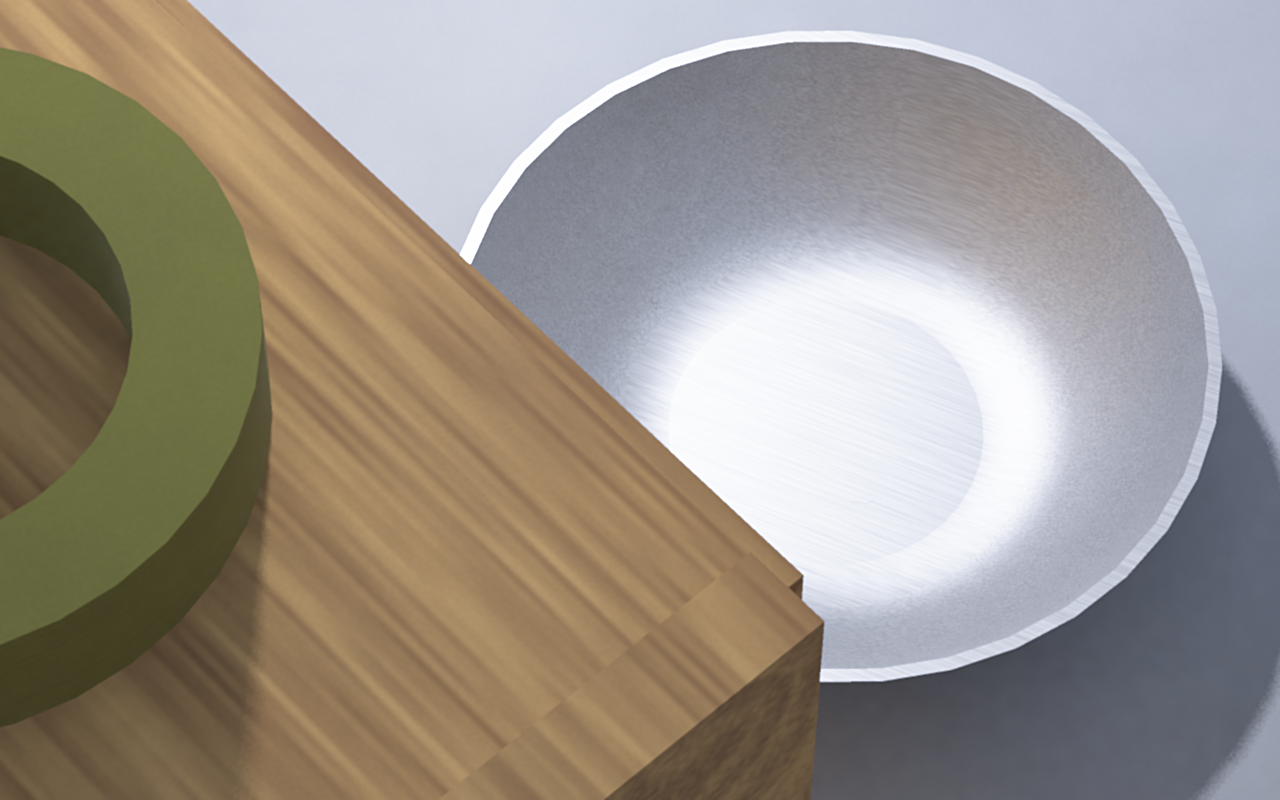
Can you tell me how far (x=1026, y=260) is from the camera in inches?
40.62

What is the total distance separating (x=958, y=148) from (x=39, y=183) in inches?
14.80

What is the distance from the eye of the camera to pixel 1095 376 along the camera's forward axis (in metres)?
1.015

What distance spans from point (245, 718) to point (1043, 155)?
1.308 feet

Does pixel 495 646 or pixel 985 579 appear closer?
pixel 495 646

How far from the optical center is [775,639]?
682 millimetres

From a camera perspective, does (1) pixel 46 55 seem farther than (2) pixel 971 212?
No

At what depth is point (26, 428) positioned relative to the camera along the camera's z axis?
0.703 meters

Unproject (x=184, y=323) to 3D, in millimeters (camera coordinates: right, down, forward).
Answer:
(-70, -12, 685)

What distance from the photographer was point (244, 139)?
0.733 metres

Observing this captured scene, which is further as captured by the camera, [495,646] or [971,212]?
[971,212]

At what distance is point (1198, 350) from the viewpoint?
99.0cm

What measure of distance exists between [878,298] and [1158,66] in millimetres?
100

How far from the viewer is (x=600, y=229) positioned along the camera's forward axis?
1.029 metres

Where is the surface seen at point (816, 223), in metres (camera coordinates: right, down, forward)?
(0.041, -0.041, 1.044)

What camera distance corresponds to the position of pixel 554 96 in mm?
1074

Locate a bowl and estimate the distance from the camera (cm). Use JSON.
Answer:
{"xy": [879, 325], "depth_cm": 103.4}

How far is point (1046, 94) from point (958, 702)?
145 mm
